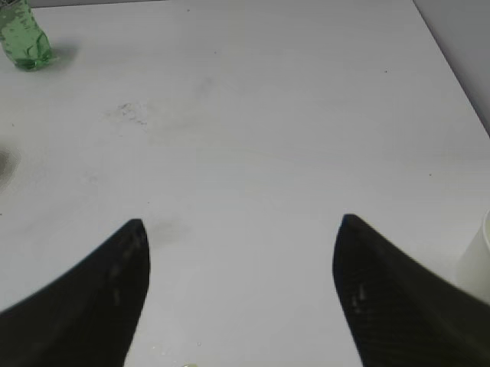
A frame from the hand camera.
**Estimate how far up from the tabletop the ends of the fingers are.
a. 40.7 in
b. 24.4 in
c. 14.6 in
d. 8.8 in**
d

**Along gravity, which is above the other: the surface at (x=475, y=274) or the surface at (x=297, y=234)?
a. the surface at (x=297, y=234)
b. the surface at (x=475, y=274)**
b

